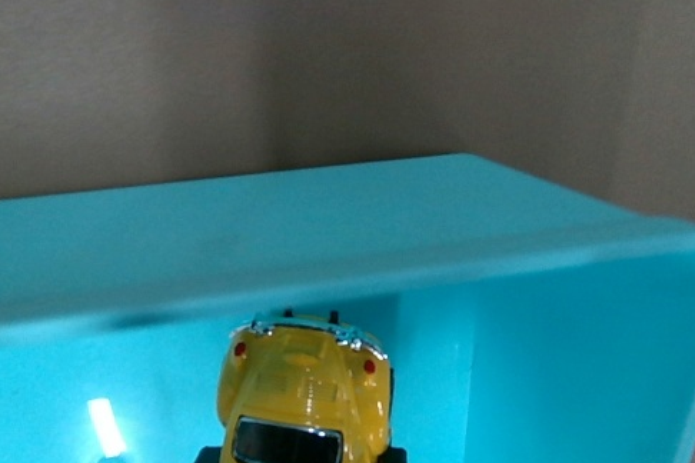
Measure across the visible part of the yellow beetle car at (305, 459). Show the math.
Real size ≈ 4.0 cm
Edge pixels: (220, 459), (376, 459)
Size in pixels = 376 - 220 = 156 px
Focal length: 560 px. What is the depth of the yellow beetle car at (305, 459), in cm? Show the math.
Depth = focal length · real size / size in pixels = 560 · 4.0 / 156 = 14.4 cm
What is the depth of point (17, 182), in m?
0.171
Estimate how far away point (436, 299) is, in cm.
21.8
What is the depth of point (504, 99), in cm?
19.1
